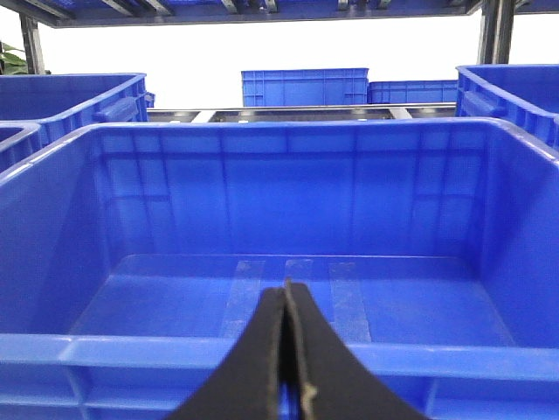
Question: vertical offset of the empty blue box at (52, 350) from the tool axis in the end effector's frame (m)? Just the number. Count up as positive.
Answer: -0.043

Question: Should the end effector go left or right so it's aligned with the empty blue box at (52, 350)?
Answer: left

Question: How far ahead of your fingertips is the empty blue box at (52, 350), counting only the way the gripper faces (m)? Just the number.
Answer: 0.039

